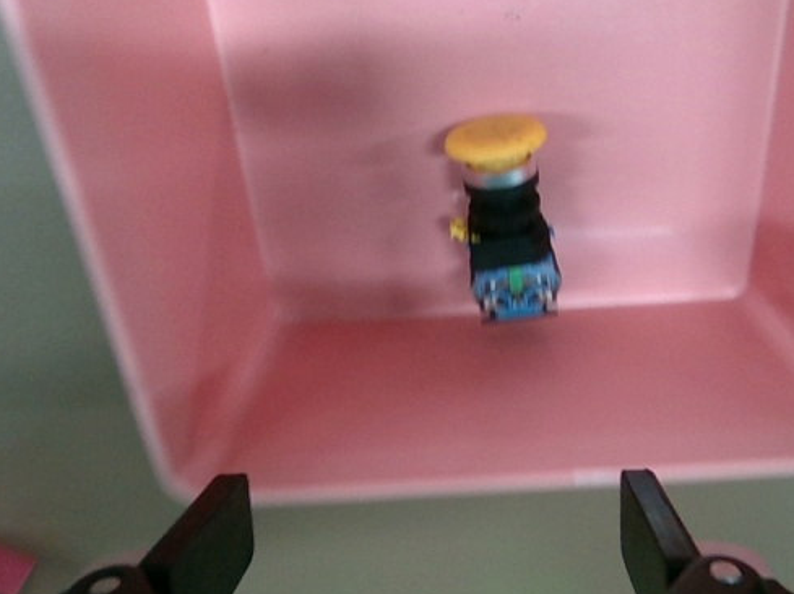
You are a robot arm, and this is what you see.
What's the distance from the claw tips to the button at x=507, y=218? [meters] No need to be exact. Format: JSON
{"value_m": 0.11}
